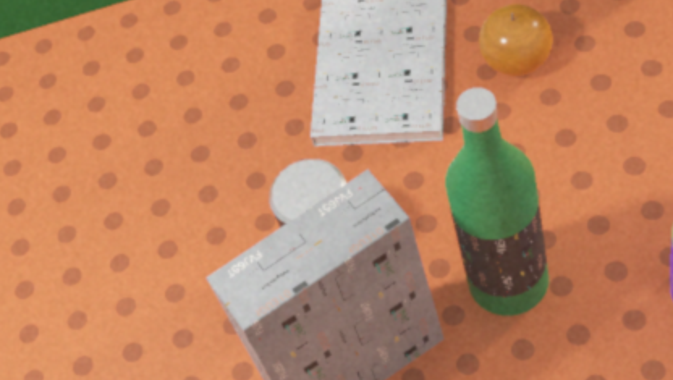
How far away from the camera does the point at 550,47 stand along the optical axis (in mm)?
1468

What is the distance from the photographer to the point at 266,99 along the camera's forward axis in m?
1.539

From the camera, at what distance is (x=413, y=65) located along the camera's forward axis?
150.3 cm

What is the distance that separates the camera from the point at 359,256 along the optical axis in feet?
3.806

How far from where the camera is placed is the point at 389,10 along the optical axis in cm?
154.6

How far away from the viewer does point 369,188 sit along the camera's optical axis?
1.183 meters

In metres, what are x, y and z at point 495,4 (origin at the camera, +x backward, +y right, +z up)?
(-1.547, 0.170, 0.199)

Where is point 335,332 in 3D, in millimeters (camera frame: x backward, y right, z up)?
(-1227, -1, -121)

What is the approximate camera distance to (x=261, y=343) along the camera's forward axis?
1.168 metres

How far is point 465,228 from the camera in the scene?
123.7 cm

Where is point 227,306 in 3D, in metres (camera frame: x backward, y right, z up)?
(-1.150, -0.088, -0.094)

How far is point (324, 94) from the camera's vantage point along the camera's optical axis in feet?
4.938
